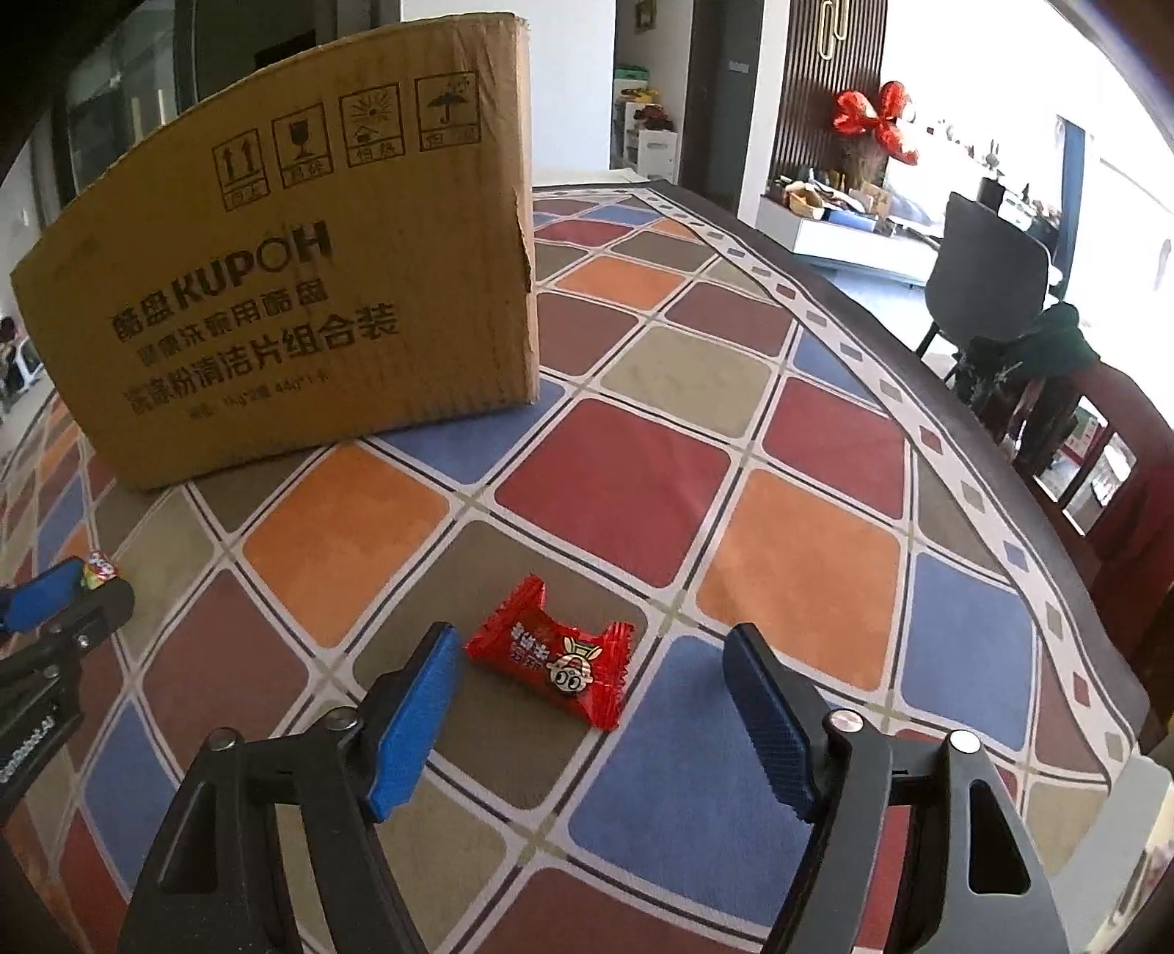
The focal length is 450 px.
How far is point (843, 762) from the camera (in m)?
0.06
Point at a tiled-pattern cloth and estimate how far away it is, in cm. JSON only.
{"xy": [711, 461], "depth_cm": 16.7}
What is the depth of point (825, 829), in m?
0.05
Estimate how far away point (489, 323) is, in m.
0.14
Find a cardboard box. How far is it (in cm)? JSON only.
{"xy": [307, 263], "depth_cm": 10.4}
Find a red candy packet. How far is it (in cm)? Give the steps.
Position in the image: (580, 671)
Opposite edges: (496, 611), (624, 681)
Size in the image = sqrt((624 - 496)**2 + (681 - 611)**2) = 146 px
True size ~ 3.8 cm
Depth = focal length * true size / size in the image = 450 * 3.8 / 146 = 11.7 cm
